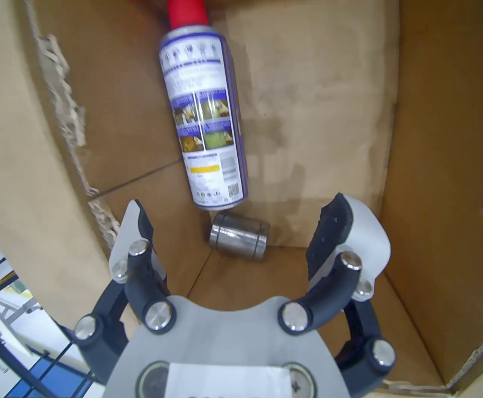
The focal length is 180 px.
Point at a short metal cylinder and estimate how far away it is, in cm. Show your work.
Location: (239, 240)
Opposite edges: (211, 227), (267, 242)
Span in the image = √((267 - 211)² + (242 - 227)²) = 58 px
Real span ≈ 7.0 cm
Distance from the camera = focal length · real span / span in the image = 180 · 7.0 / 58 = 21.7 cm
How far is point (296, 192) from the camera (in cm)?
22.4
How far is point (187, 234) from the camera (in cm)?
20.7
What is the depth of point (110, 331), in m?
0.065
